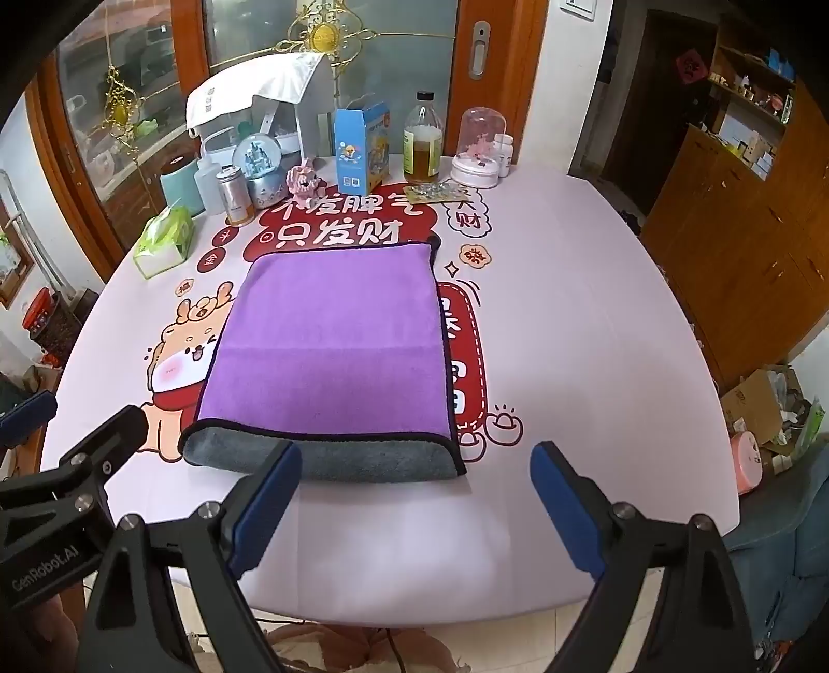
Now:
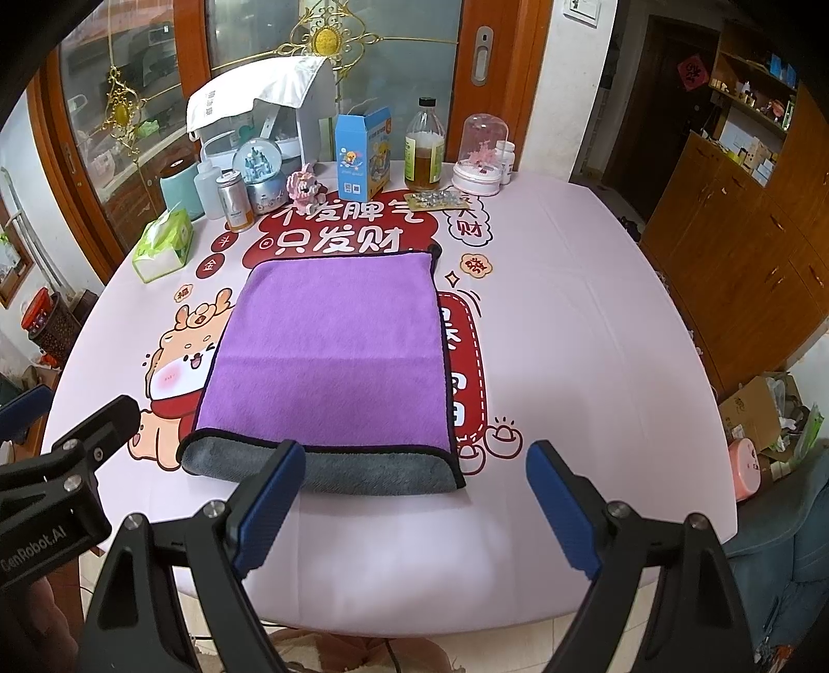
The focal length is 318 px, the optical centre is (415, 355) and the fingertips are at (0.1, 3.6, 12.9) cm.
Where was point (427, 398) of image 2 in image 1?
[426, 386]
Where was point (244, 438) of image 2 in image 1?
[245, 427]
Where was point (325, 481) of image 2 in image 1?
[323, 470]
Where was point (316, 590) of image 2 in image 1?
[316, 582]
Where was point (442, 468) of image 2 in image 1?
[442, 455]
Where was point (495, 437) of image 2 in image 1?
[495, 424]
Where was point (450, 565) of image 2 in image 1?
[450, 556]
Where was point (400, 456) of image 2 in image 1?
[400, 443]
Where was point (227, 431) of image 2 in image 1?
[228, 421]
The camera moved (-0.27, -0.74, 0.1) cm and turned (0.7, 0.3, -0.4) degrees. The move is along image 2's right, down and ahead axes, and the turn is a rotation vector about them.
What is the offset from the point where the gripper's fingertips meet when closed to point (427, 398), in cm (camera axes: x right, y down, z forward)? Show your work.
Match in image 1: (426, 386)
Lens distortion: small
Corrected for the turn = (426, 386) rotated by (-0.7, -0.3, 0.4) degrees = (424, 390)
Shift in y = 390 - 398 = -8 px, too small to triangulate
Estimated depth ~ 33.2 cm
Right of the camera = (x - centre x) * depth / focal length = (427 - 415) * 33.2 / 318 = 1.3 cm
Down from the camera = (y - centre y) * depth / focal length = (398 - 355) * 33.2 / 318 = 4.5 cm
Offset = (right, down, depth) - fingertips = (1.3, 4.5, 33.2) - (0.1, 3.6, 12.9) = (1.2, 0.9, 20.3) cm
Between the fingers? no
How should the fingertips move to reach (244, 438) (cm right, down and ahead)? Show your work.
Match in image 1: (245, 427)
Lens distortion: too large to triangulate
Estimated depth ~ 28.3 cm
Right of the camera ~ -17.6 cm
Down from the camera ~ 8.5 cm
Offset = (right, down, depth) - fingertips = (-17.6, 8.5, 28.3) - (0.1, 3.6, 12.9) = (-17.7, 4.9, 15.4) cm
Between the fingers? no
